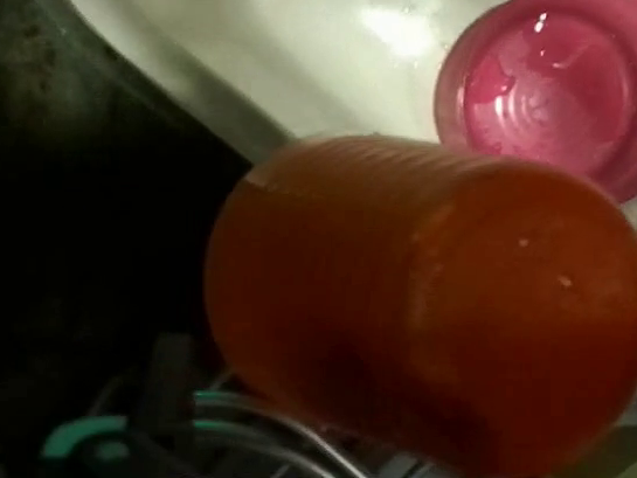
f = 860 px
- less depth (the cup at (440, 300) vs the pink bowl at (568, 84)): the cup
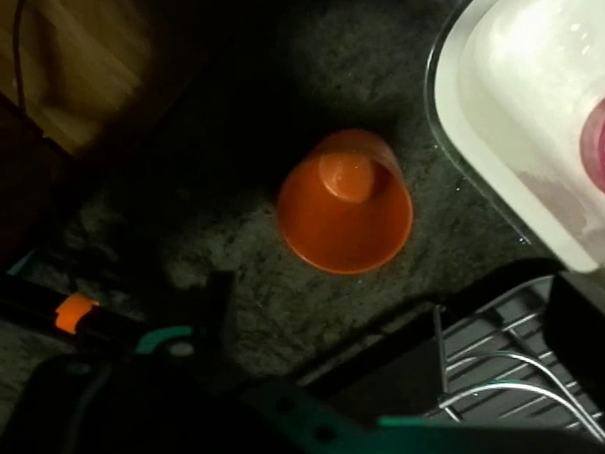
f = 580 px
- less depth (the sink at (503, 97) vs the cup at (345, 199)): the cup
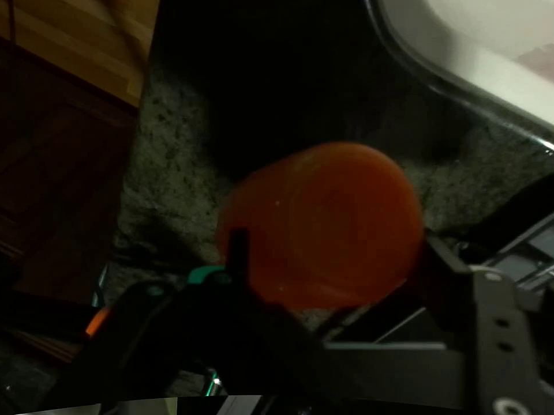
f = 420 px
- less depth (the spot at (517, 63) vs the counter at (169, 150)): the spot at (517, 63)
